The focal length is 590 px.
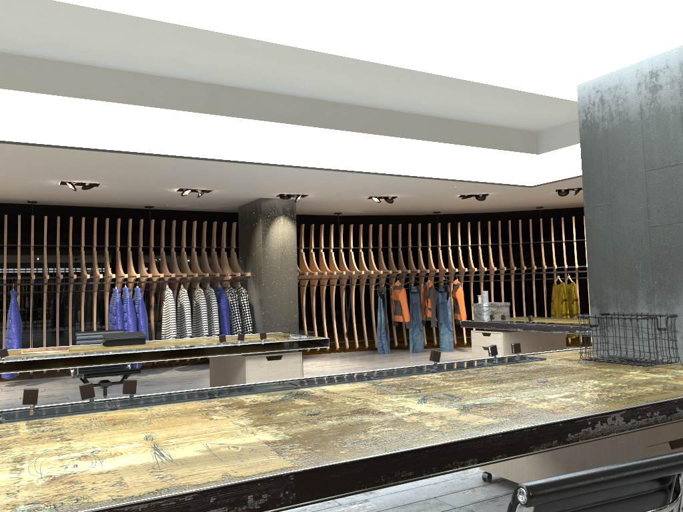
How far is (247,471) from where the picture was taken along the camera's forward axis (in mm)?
1537

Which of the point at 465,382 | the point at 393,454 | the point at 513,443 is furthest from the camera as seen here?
the point at 465,382

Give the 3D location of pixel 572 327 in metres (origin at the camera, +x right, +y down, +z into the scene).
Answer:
(2.50, 0.89, 6.40)

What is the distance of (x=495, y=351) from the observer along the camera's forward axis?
3658mm

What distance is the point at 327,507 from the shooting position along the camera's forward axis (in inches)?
130

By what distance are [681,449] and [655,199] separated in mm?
1406

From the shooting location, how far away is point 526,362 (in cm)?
354

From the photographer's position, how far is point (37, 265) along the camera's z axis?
604 inches

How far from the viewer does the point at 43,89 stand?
3.84m

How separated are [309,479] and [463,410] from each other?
2.92 ft

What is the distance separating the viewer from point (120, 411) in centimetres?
239

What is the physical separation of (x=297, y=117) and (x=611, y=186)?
2.38m

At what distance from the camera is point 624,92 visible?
3.66m

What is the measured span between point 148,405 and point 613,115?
3.19m

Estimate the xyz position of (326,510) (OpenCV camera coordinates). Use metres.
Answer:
(-0.08, 1.46, 3.26)

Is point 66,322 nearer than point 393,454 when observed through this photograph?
No

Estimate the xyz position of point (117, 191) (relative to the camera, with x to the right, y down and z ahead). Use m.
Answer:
(-3.36, -0.81, 8.85)

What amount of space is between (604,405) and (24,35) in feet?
12.0

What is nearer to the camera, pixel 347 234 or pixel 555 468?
pixel 555 468

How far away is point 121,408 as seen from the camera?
242 centimetres

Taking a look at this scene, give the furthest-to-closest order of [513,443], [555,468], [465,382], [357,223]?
[357,223] > [555,468] > [465,382] > [513,443]

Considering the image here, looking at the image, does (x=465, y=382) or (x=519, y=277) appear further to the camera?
(x=519, y=277)

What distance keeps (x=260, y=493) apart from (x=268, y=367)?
4.11 metres
